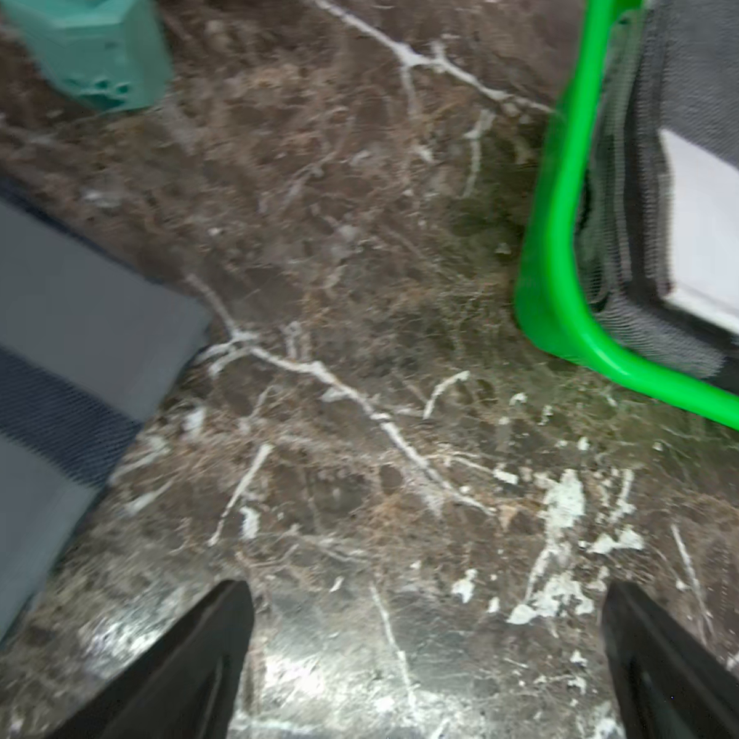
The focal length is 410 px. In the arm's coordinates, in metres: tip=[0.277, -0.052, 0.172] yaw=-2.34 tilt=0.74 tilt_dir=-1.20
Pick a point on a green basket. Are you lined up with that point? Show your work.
Green basket: pixel (557, 321)
Where the gripper would land if lowered straight down: (330, 510)
Gap right in the picture ~ 0.093 m
Gap up in the picture ~ 0.092 m
Picture right, in the arm's axes = (cos(yaw), sin(yaw)) = (cos(-2.34), sin(-2.34)) = (-0.696, -0.718)
Picture up, in the arm's axes = (-sin(yaw), cos(yaw)) = (0.718, -0.696)
Move = gap right * picture right + gap up * picture up = 0.093 * (-0.696, -0.718) + 0.092 * (0.718, -0.696) = (0.001, -0.131) m
New position = tip + move = (0.277, -0.052) + (0.001, -0.131) = (0.278, -0.183) m
Length of the move = sqrt(0.001**2 + (-0.131)**2) = 0.131 m
Lined up (within 0.02 m)? 0.131 >= 0.02, so no
